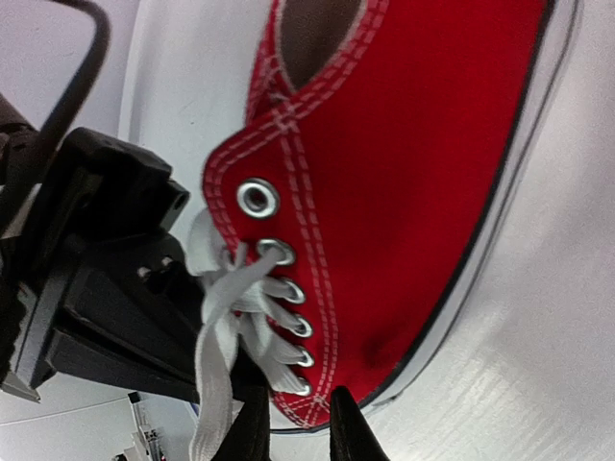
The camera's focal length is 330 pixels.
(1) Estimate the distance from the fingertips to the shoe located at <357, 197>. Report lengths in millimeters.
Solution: 64
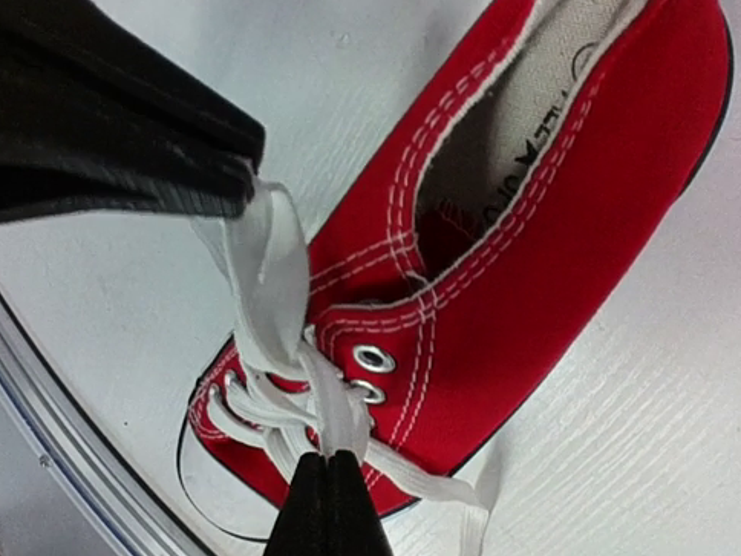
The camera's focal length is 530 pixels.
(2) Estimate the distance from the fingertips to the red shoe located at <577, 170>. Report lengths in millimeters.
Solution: 73
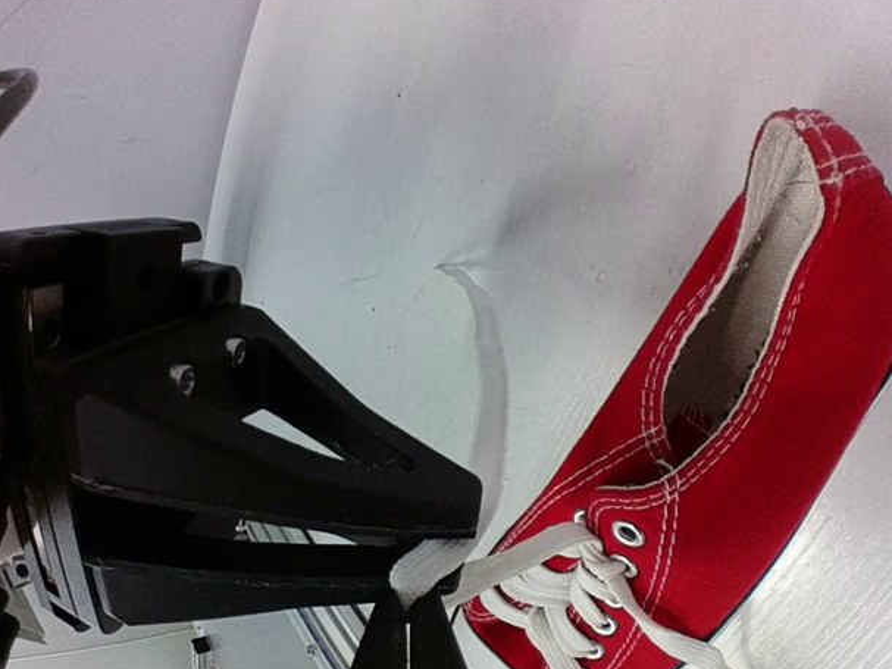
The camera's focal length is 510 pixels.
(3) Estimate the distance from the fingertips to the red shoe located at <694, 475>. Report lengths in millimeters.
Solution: 68
